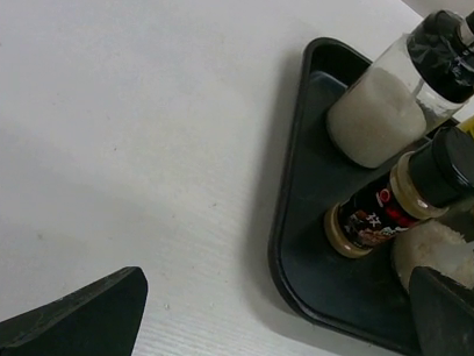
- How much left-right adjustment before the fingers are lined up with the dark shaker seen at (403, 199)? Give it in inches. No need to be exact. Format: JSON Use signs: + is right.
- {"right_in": 3}
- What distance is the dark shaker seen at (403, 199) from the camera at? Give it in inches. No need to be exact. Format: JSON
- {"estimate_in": 10}
